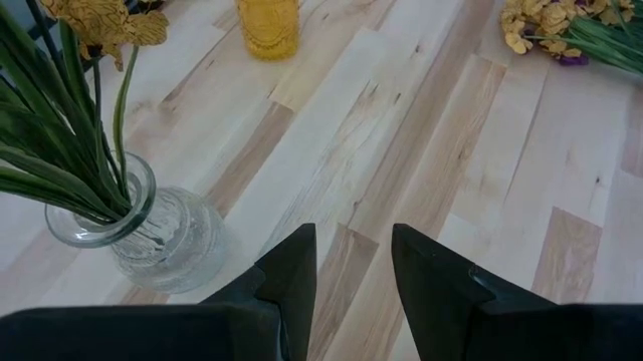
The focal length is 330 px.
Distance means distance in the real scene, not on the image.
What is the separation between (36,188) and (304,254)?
11.4 centimetres

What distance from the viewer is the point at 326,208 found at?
0.987 ft

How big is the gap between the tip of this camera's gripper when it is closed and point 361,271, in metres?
0.180

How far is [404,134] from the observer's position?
33.6 centimetres

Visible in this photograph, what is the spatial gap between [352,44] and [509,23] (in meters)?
0.184

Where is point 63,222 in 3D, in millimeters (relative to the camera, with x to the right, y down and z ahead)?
(-120, 18, 148)

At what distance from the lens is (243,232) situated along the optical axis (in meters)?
0.288

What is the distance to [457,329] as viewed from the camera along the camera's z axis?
0.211 ft

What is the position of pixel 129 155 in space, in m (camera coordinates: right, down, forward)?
(-0.098, -0.014, 0.163)

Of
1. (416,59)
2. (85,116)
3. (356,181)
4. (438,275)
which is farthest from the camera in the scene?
(416,59)

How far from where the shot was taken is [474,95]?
359 mm

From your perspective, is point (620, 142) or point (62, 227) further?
point (620, 142)

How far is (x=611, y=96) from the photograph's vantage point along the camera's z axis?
1.200 ft

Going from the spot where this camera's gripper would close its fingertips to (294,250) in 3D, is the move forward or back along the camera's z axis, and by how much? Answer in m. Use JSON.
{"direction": "back", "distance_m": 0.025}

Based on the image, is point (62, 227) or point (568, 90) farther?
point (568, 90)

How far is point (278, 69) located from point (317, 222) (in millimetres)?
182

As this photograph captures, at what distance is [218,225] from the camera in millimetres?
259

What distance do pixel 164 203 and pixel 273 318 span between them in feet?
0.557

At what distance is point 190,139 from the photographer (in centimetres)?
32.3

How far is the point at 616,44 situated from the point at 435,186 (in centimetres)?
27.0

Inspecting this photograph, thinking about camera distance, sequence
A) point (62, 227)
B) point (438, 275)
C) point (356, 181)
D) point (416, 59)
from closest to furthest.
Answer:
point (438, 275)
point (62, 227)
point (356, 181)
point (416, 59)

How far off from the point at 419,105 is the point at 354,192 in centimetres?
12.6

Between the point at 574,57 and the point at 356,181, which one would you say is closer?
the point at 356,181

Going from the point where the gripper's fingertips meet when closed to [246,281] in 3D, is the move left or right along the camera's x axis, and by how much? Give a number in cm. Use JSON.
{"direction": "left", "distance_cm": 2.6}

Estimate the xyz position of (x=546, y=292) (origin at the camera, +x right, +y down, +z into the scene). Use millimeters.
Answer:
(190, 93, 277)

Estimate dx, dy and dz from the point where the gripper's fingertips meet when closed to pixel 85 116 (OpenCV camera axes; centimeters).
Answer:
(-9.9, -4.4, 1.1)

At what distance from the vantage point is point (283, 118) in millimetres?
338
